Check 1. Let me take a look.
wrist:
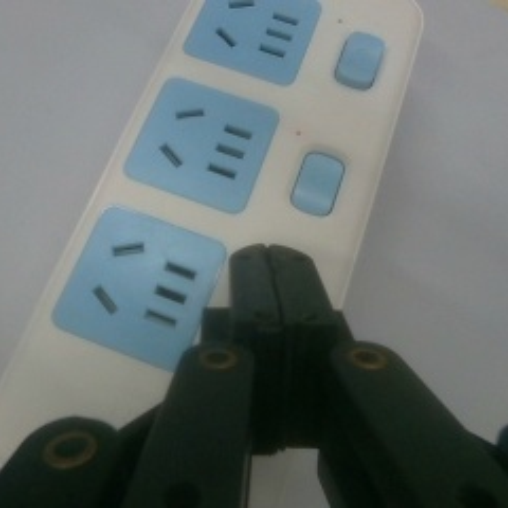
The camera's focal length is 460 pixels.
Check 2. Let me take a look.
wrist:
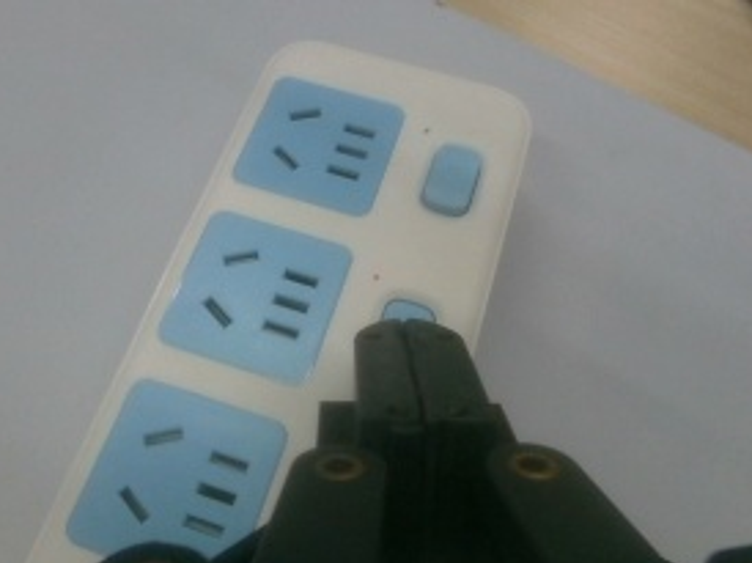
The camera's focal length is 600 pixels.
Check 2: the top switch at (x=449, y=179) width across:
0.5 inches
